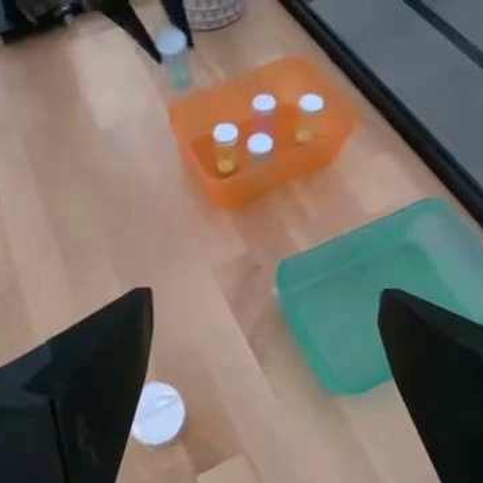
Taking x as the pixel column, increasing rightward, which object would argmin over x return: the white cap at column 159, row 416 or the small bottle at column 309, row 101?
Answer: The white cap
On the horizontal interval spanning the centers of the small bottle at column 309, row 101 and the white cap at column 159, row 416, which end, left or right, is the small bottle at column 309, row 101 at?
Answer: Right
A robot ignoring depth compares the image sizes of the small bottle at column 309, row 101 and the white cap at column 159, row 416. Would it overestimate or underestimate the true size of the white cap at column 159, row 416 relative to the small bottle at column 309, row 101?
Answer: Overestimate
